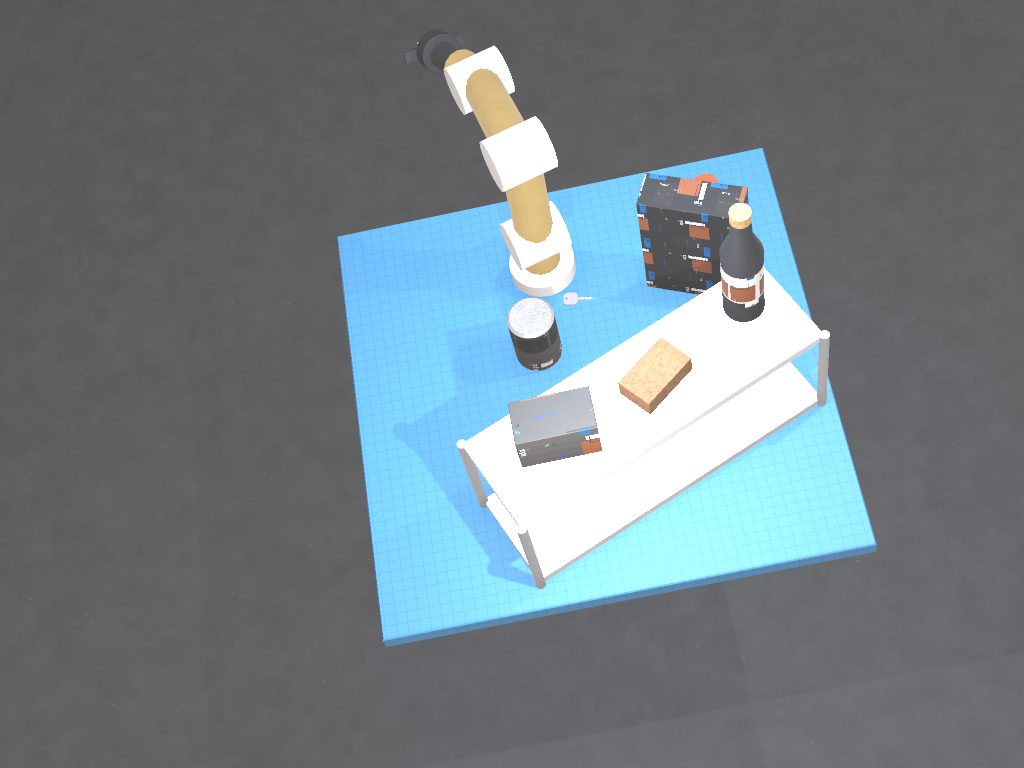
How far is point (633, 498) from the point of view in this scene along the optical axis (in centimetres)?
239.8

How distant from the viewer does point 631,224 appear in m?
2.654

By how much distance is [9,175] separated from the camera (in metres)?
3.791

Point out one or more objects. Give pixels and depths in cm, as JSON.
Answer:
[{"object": "can", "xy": [534, 333], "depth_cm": 245.0}, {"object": "box", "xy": [554, 427], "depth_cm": 218.0}]

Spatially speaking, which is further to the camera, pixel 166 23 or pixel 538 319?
pixel 166 23

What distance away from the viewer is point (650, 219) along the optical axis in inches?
95.18

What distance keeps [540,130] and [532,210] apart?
0.512 feet

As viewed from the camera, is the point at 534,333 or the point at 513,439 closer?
the point at 513,439

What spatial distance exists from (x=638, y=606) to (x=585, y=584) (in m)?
0.707

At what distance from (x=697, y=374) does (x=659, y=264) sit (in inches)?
12.13

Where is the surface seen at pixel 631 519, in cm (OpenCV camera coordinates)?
(17.7, 20.1, 238.2)

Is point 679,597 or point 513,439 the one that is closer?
point 513,439

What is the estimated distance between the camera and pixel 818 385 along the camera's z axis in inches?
94.13

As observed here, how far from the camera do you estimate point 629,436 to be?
88.11 inches

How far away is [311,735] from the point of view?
3.012 metres

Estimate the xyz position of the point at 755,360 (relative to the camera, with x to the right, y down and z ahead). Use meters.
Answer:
(0.343, -0.033, 2.267)

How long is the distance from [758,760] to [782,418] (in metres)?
0.761

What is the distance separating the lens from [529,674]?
3.007 m
